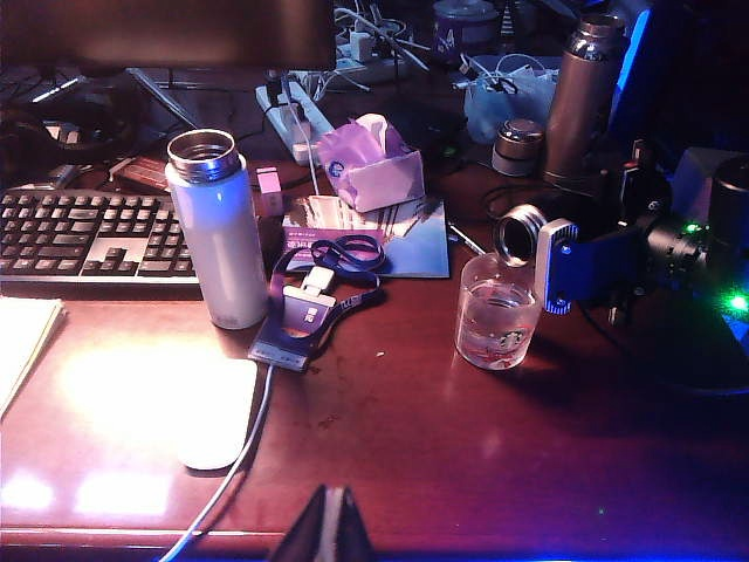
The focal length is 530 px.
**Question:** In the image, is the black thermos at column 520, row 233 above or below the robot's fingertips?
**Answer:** In the image, the black thermos at column 520, row 233 is above the robot's fingertips.

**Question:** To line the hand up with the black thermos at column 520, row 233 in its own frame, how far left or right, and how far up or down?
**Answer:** You'd move 12.0 cm to the right and 10.1 cm down.

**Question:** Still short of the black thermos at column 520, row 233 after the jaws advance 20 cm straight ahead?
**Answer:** yes

